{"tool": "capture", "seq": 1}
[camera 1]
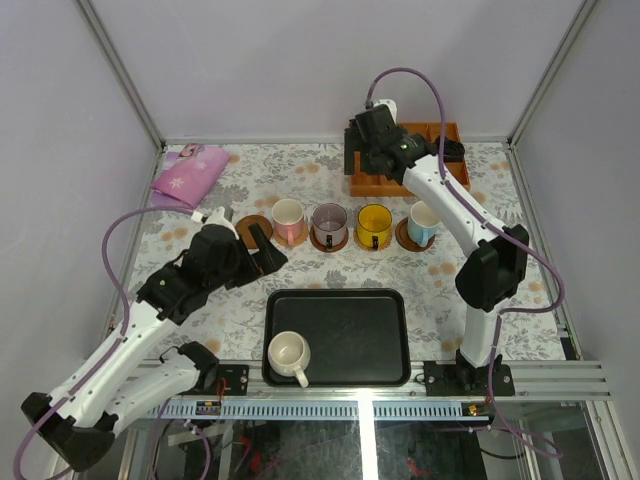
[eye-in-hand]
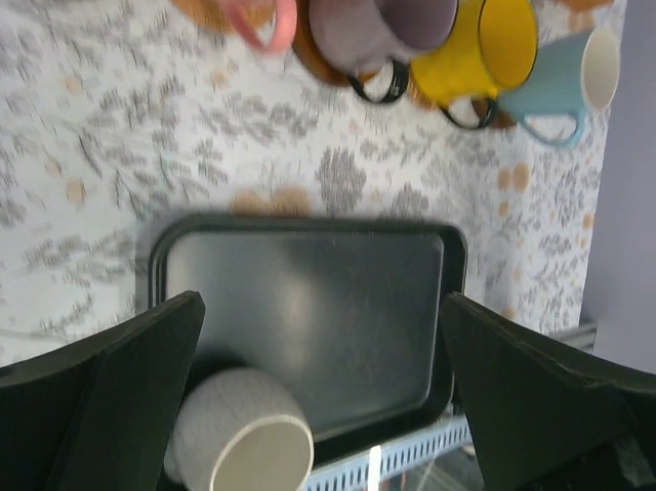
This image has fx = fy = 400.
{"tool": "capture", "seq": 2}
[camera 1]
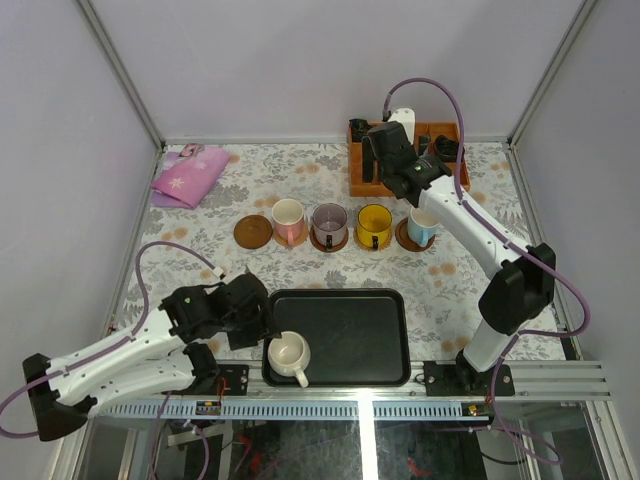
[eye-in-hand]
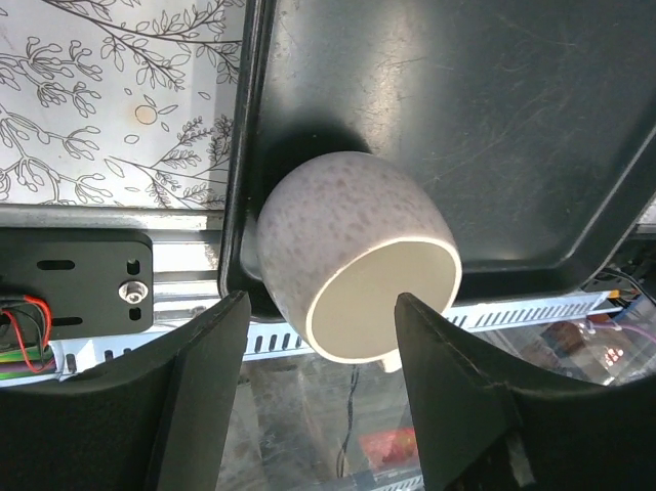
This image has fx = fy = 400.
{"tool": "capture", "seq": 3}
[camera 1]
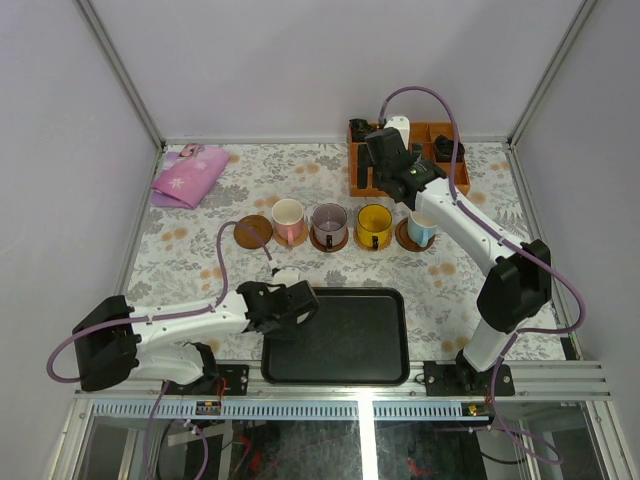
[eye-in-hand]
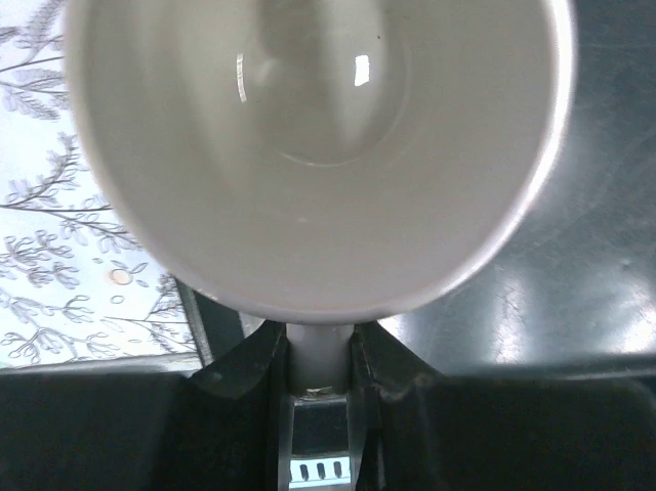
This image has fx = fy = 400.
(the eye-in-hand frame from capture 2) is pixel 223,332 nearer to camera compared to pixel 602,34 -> Yes.
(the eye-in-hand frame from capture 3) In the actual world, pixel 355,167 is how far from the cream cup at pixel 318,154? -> 1.8 cm.
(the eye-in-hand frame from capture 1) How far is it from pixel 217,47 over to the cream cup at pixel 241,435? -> 27.7 cm.
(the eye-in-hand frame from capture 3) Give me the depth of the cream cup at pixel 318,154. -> 14.5 cm.
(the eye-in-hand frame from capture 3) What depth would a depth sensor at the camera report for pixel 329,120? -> 14.3 cm.
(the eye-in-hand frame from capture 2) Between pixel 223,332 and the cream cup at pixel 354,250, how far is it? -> 6.2 cm.
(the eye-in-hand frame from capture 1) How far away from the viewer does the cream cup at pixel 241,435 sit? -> 25.7 cm.
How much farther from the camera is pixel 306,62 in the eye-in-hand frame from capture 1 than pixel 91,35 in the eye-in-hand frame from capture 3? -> 25.7 cm.
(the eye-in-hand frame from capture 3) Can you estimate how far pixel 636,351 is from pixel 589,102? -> 15.0 cm.
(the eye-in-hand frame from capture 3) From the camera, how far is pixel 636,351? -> 21.8 cm.
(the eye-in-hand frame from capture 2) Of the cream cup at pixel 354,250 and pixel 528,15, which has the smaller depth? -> The cream cup at pixel 354,250.
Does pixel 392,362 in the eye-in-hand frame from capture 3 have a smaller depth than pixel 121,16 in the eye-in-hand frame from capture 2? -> Yes.
